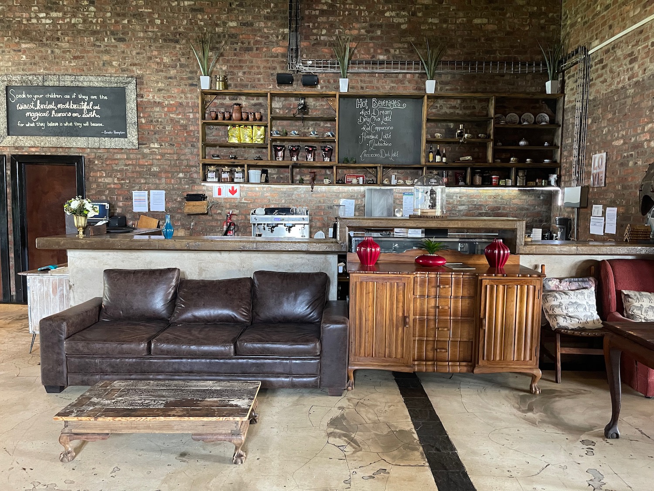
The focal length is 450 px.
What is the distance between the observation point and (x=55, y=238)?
422cm

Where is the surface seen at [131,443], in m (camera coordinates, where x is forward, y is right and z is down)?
(2.77, -1.20, 1.21)

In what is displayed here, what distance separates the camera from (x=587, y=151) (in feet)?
19.1

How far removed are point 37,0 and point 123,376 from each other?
6109 millimetres

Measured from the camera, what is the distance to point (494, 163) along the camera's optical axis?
6504 mm

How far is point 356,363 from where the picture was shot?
3568 mm

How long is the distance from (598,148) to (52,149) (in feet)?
24.5

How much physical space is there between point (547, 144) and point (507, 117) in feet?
2.34

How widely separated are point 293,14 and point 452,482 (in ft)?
20.7

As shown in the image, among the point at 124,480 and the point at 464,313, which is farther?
the point at 464,313

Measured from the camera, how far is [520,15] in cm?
662

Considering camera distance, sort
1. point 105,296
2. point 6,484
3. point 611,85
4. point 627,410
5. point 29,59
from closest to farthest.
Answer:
1. point 6,484
2. point 627,410
3. point 105,296
4. point 611,85
5. point 29,59

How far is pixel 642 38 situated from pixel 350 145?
3.63 m

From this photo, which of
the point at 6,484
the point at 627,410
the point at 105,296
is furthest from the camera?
the point at 105,296

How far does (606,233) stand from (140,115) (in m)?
6.43

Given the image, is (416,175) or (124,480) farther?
(416,175)

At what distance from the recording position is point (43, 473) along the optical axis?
2.46m

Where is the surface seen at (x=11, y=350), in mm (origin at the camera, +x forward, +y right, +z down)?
(4465, -3114, 1036)

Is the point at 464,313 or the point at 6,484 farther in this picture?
the point at 464,313

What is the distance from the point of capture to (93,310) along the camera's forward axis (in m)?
3.79

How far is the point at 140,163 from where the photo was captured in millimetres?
6777

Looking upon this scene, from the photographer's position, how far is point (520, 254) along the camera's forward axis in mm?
4055

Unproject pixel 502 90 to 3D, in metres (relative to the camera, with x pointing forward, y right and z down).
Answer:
(6.69, 2.59, -2.29)
